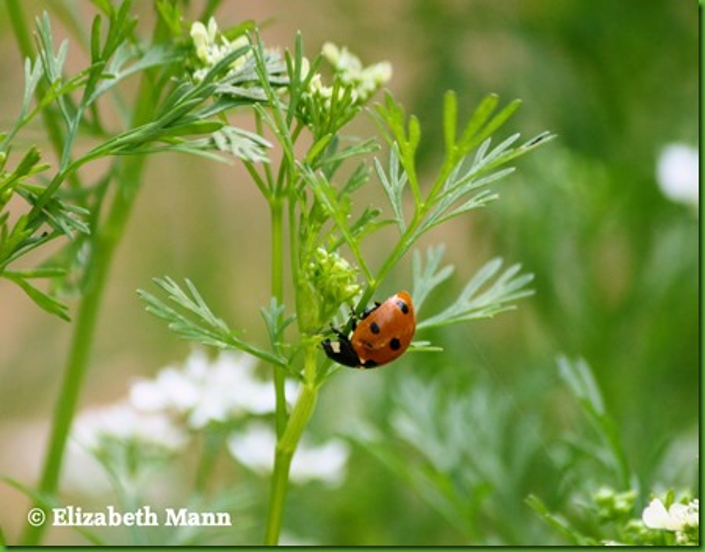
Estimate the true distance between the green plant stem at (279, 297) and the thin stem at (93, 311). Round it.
From the green plant stem at (279, 297) to the thin stem at (93, 311) it is 0.04 m.

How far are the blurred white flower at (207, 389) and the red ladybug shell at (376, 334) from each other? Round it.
Taking depth into account, the blurred white flower at (207, 389) and the red ladybug shell at (376, 334) are 0.06 m apart.

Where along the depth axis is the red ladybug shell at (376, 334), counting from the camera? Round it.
The red ladybug shell at (376, 334) sits 0.15 m from the camera.

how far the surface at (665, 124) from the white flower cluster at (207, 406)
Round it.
The surface at (665, 124) and the white flower cluster at (207, 406) are 0.11 m apart.

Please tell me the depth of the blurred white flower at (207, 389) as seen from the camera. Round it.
The estimated depth of the blurred white flower at (207, 389) from the camera is 0.20 m.

